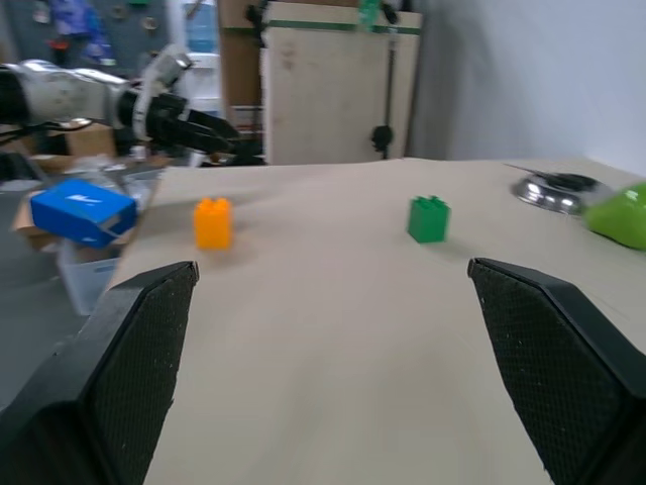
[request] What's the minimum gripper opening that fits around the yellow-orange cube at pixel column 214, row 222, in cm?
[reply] About 3.6 centimeters.
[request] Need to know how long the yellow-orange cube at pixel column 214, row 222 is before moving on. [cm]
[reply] About 5.1 centimeters.
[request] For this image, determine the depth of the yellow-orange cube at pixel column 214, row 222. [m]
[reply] About 0.368 meters.
